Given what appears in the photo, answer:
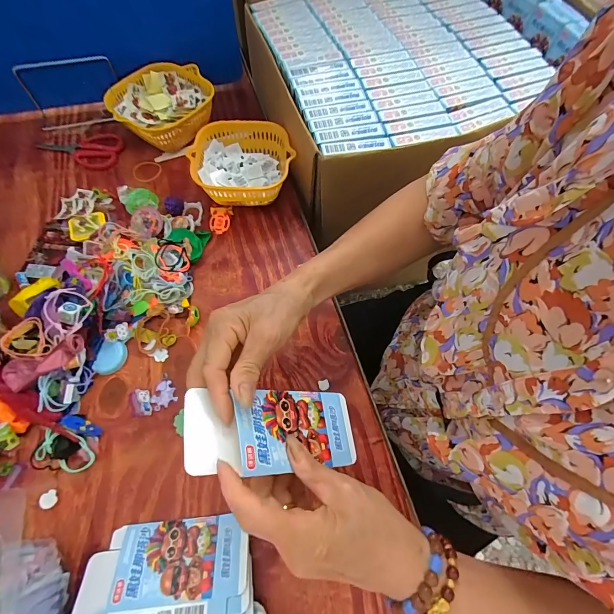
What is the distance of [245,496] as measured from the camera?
215 mm

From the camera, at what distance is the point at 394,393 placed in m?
0.438

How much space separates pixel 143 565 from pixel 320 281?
308mm

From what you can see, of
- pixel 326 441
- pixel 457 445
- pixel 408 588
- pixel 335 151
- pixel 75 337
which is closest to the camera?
pixel 408 588

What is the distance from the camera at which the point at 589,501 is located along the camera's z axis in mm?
179

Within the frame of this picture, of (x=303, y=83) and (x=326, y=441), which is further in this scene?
(x=303, y=83)

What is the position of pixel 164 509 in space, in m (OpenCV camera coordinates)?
(-0.144, 0.204, 0.342)

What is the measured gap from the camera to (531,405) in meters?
0.214

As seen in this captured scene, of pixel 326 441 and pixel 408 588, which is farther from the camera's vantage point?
pixel 326 441

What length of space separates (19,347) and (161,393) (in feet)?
0.524

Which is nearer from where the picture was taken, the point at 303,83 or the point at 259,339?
the point at 259,339

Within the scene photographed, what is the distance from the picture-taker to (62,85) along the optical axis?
0.590 m

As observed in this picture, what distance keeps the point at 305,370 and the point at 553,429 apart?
0.839ft

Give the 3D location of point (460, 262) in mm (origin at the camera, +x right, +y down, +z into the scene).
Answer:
(121, -35, 267)

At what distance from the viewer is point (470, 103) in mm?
468

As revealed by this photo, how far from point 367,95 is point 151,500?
55.3 cm

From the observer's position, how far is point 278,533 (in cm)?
20.8

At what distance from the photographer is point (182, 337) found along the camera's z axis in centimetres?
42.4

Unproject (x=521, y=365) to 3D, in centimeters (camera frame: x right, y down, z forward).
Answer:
(14.3, 3.9, 22.6)

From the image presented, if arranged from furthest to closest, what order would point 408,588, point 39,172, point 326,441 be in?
1. point 39,172
2. point 326,441
3. point 408,588

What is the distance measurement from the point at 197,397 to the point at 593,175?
0.285 meters

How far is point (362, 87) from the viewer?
1.532 feet

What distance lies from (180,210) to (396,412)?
0.416 meters
